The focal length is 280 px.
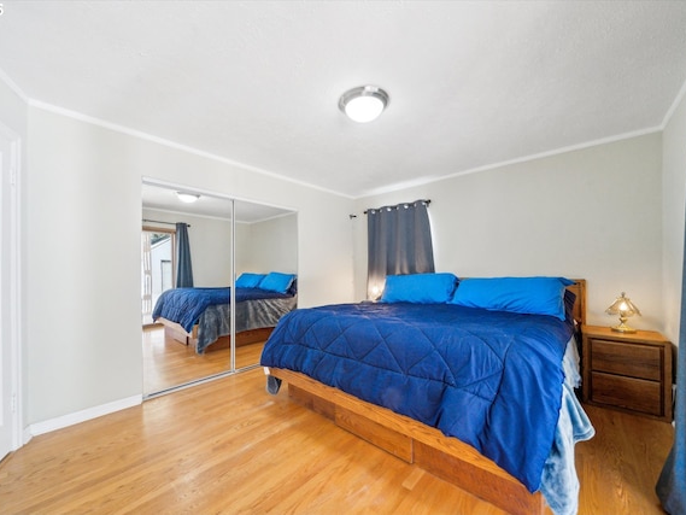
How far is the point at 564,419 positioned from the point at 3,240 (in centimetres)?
306

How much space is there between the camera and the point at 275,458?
161 cm

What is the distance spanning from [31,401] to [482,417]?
275 cm

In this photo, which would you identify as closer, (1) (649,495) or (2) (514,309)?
(1) (649,495)

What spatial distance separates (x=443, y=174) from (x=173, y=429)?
364cm

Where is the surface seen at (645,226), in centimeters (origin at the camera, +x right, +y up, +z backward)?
(254, 26, -246)

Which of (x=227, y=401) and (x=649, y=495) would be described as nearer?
(x=649, y=495)

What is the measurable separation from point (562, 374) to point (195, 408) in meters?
2.41

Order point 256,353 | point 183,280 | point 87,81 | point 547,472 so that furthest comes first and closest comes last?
point 256,353 → point 183,280 → point 87,81 → point 547,472

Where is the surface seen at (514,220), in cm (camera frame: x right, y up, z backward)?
(185, 40, -312)

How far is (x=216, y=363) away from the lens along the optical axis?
2964 millimetres

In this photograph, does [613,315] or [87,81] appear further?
[613,315]

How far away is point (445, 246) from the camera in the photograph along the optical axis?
3.60 meters

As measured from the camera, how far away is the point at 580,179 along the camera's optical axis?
2.76 m

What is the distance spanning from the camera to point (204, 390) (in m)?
2.53

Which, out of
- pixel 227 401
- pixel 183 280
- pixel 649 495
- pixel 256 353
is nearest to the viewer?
pixel 649 495

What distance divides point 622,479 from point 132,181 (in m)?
3.71

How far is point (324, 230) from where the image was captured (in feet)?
13.3

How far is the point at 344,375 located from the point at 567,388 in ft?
3.67

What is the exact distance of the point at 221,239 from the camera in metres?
3.00

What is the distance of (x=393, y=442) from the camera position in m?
1.66

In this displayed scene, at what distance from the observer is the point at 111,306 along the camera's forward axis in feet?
7.08

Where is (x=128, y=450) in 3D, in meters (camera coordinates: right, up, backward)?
(-1.31, -1.17, -1.67)
